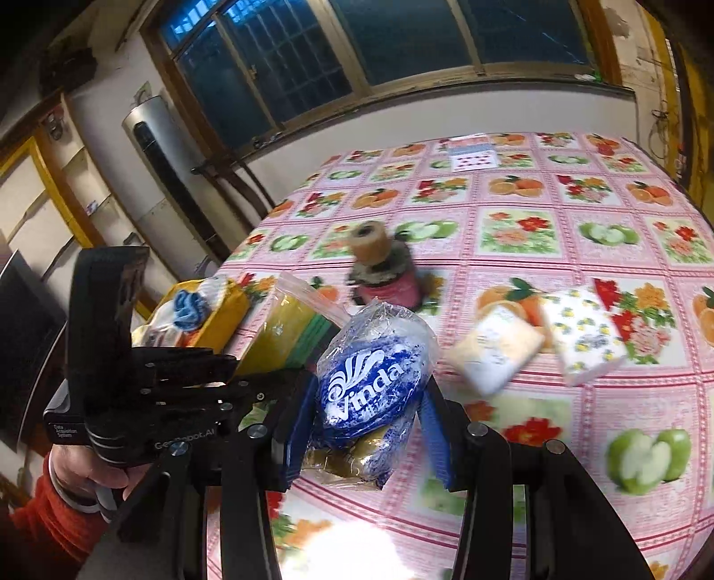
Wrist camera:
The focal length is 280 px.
Where along the depth axis is the spot at (x=177, y=115), counting from the camera? Tell me briefly. Answer: I'd say 132.7 cm.
Give me the depth of the spot at (x=554, y=196). Tell me briefly. Answer: It's 29.4 cm away.
60 cm — is the spot at (x=292, y=101) closer than that to the camera? (yes/no) Answer: no
Give me the depth of the spot at (x=451, y=314). Tell me briefly. Answer: Roughly 23.9 cm from the viewpoint.
